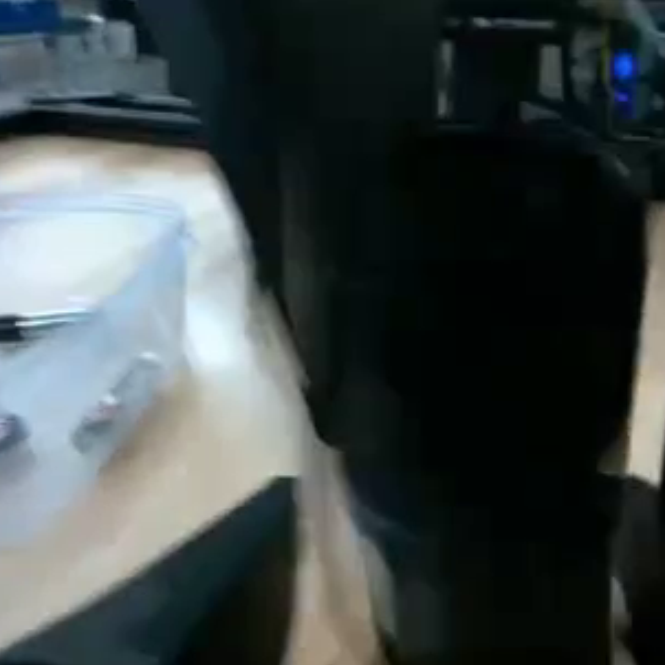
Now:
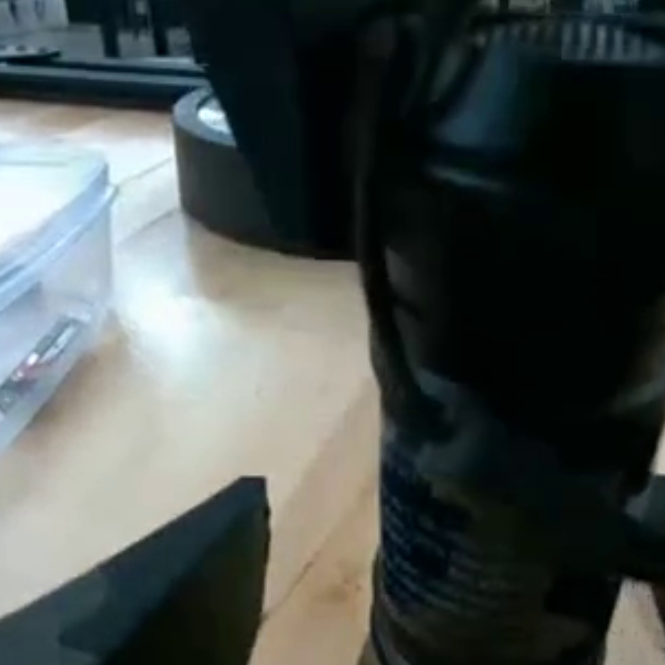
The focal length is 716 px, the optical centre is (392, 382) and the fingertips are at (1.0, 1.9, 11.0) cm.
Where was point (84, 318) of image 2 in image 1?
[157, 359]
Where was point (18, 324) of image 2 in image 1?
[96, 366]
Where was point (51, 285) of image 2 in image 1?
[127, 328]
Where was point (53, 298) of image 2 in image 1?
[129, 340]
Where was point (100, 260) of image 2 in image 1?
[174, 304]
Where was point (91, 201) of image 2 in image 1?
[170, 249]
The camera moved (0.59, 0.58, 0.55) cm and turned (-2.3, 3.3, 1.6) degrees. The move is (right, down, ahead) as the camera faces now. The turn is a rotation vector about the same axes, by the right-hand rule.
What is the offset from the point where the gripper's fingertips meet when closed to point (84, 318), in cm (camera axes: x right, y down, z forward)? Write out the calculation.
Same point in image 1: (157, 359)
Lens distortion: small
With the camera's turn undone = (157, 359) rotated by (2.3, -3.3, -1.6) degrees = (109, 337)
Shift in x = 109 - 84 = 25 px
Pixels from centre = 109 - 392 = -283 px
Depth = (focal length * move right - pixels from centre * move ahead) / shift = (716 * 0.59 - (-283) * 0.55) / 25 = (422.44 - (-155.65)) / 25 = 578.09 / 25 = 23.1 cm
Right of the camera = (x - centre x) * depth / focal length = (84 - 392) * 23.1 / 716 = -9.9 cm
Down from the camera = (y - centre y) * depth / focal length = (318 - 382) * 23.1 / 716 = -2.1 cm
From the fingertips = (right, down, depth) - fingertips = (-9.9, -2.1, 23.1) - (1.0, 1.9, 11.0) = (-10.9, -4.0, 12.1) cm
Between the fingers? no
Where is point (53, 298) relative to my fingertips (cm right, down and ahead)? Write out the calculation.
Same point in image 1: (129, 340)
Lens distortion: small
With the camera's turn undone = (129, 340) rotated by (2.3, -3.3, -1.6) degrees = (79, 318)
Shift in x = 79 - 53 = 26 px
Pixels from centre = 79 - 392 = -313 px
Depth = (focal length * move right - pixels from centre * move ahead) / shift = (716 * 0.59 - (-313) * 0.55) / 26 = (422.44 - (-172.15)) / 26 = 594.59 / 26 = 22.9 cm
Right of the camera = (x - centre x) * depth / focal length = (53 - 392) * 22.9 / 716 = -10.8 cm
Down from the camera = (y - centre y) * depth / focal length = (298 - 382) * 22.9 / 716 = -2.7 cm
From the fingertips = (right, down, depth) - fingertips = (-10.8, -2.7, 22.9) - (1.0, 1.9, 11.0) = (-11.8, -4.6, 11.9) cm
Between the fingers? no
